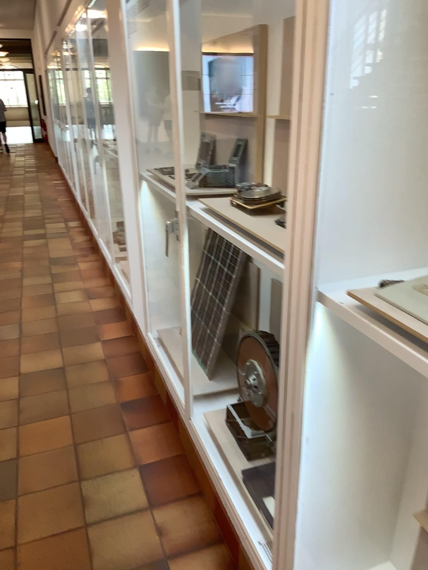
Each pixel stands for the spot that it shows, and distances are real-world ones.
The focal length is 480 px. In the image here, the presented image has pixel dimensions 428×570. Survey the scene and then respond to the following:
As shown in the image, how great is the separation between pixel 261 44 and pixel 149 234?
4.11 feet

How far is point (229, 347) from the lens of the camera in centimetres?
255

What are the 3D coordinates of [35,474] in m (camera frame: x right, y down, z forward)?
(-0.77, 0.85, 2.08)

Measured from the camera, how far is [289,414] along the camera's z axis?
1.10 meters

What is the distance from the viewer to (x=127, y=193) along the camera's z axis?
2.88 m

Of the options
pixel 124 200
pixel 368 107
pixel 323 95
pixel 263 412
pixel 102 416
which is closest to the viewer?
pixel 323 95

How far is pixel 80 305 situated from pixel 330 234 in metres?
3.04

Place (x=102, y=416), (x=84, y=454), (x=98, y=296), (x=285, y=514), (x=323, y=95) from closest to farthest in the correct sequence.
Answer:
(x=323, y=95)
(x=285, y=514)
(x=84, y=454)
(x=102, y=416)
(x=98, y=296)

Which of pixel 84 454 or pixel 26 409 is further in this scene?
pixel 26 409

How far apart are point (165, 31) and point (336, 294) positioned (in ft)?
6.29

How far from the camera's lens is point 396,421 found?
4.16 ft

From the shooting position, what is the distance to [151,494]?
1962 mm

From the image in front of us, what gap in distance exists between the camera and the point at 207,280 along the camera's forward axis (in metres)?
2.51

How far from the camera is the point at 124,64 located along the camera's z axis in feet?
8.40

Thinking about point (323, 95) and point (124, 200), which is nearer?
point (323, 95)

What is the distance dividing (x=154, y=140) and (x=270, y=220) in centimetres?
145

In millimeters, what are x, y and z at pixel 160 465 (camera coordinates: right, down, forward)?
(-235, 834, 2123)

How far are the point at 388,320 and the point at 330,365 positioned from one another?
1.07 feet

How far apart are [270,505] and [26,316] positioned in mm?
2583

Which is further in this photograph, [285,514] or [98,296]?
[98,296]

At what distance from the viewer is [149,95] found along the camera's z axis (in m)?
2.56

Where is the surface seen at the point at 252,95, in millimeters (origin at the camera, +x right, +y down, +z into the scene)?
(153, -720, 1870)

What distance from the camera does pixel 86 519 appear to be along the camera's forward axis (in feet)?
6.08
